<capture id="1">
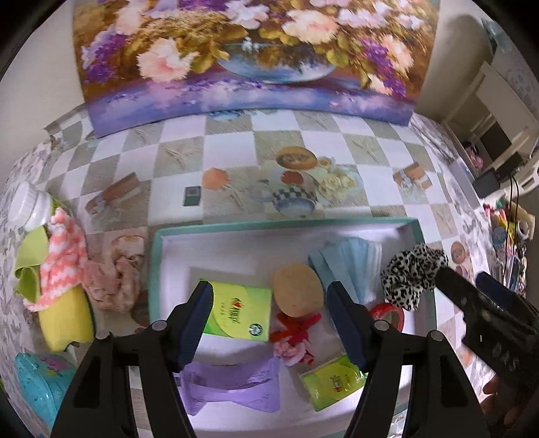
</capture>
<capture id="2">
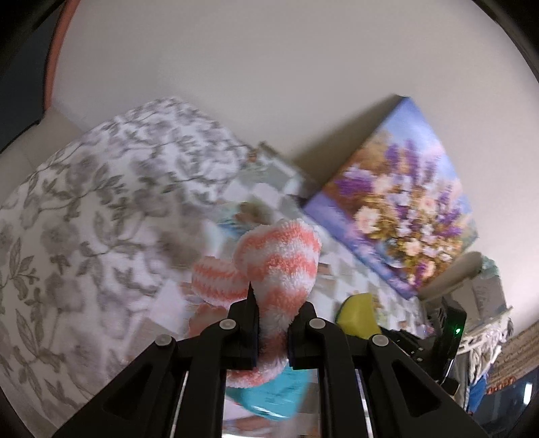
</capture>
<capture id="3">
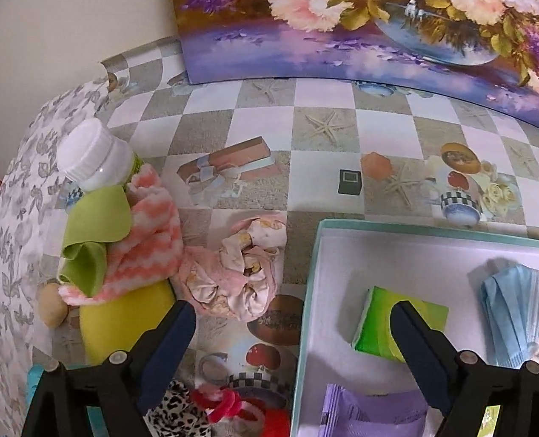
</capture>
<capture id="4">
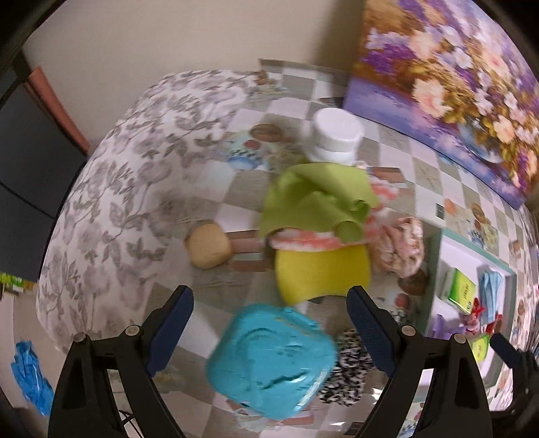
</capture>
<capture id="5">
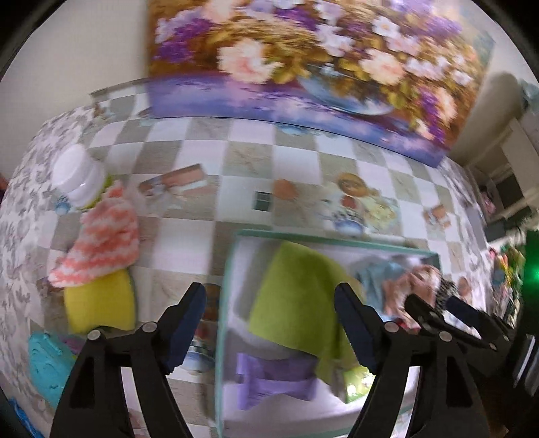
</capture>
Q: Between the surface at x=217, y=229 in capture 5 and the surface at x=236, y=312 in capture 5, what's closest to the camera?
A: the surface at x=236, y=312 in capture 5
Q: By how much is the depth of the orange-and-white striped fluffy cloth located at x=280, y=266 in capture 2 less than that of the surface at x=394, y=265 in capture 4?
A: 11.4 cm
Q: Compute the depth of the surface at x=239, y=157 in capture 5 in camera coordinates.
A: ~26.6 cm
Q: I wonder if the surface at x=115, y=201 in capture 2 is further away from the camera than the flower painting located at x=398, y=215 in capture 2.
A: no
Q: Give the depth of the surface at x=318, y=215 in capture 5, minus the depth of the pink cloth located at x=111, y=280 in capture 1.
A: 9.8 cm
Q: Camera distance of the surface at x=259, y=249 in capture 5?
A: ~22.4 cm
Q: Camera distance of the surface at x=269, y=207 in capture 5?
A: ~24.6 cm
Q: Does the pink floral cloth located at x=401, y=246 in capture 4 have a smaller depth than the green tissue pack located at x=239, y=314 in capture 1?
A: no
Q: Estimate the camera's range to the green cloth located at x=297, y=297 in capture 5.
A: ~18.6 cm
